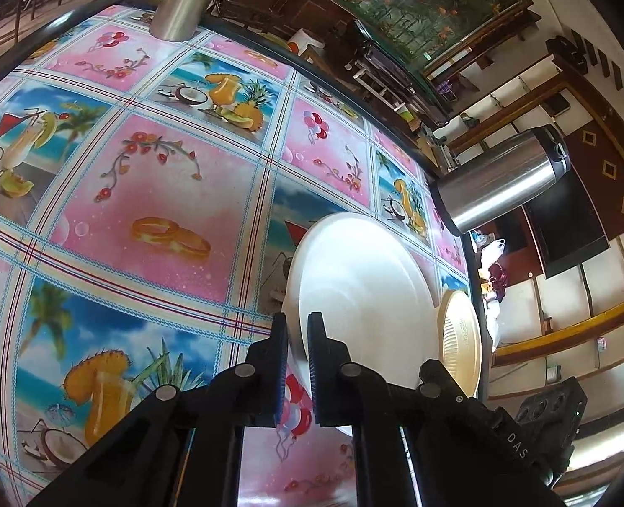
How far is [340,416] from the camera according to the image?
6.7 cm

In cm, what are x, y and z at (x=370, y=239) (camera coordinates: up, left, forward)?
(1.1, -4.3, 18.6)

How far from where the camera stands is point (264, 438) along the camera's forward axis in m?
0.133

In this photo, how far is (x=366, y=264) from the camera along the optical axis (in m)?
0.196

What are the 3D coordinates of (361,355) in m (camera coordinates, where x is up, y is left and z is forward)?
(-0.078, -0.038, 0.185)

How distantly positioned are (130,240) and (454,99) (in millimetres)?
3776

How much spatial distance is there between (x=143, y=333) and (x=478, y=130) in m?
3.183

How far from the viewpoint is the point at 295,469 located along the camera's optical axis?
13.4 centimetres

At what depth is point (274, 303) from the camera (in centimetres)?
17.3

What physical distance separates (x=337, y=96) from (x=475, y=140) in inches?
109.85

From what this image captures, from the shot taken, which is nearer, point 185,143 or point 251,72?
point 185,143

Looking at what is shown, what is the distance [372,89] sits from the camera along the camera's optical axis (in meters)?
1.725

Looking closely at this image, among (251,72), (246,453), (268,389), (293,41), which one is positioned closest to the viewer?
(268,389)

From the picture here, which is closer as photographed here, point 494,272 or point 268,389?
point 268,389

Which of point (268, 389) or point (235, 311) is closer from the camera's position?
point (268, 389)

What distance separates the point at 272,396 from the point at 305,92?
35.5 cm

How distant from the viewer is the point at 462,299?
271 millimetres

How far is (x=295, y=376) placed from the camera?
161 millimetres

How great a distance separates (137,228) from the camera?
13.2 cm

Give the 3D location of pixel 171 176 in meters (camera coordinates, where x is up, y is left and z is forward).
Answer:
(0.055, 0.099, 0.158)

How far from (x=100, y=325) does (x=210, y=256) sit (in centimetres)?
8.3

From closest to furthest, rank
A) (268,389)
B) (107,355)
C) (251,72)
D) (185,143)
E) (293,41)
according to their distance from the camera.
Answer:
(268,389), (107,355), (185,143), (251,72), (293,41)

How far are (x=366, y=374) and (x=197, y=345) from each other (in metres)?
0.102
